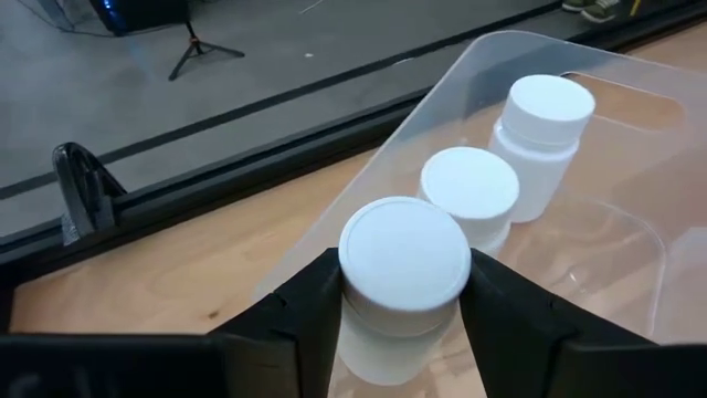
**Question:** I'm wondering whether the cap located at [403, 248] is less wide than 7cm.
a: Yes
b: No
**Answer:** a

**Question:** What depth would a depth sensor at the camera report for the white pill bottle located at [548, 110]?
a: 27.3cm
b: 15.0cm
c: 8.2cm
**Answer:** b

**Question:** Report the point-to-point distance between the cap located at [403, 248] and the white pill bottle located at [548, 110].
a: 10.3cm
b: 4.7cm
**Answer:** a

